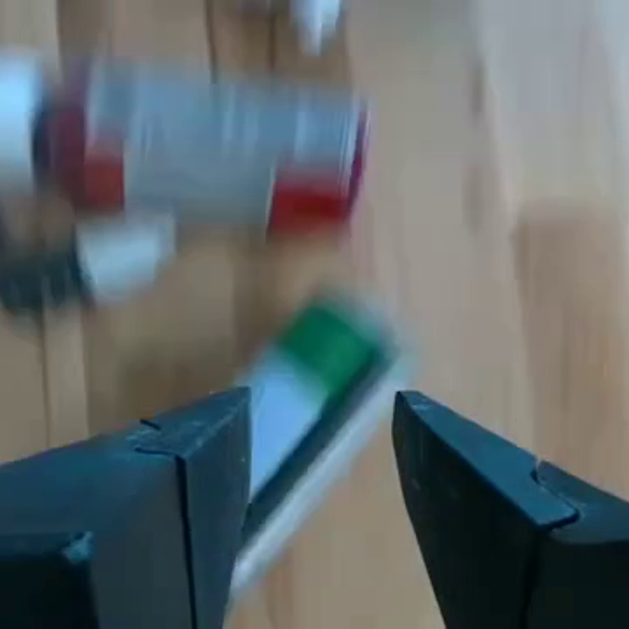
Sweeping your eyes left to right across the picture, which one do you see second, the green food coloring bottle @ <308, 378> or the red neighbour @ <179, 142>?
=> the green food coloring bottle
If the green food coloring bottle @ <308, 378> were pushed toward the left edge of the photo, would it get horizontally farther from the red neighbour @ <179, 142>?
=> no
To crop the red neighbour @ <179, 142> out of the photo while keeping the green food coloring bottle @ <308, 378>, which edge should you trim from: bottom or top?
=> top
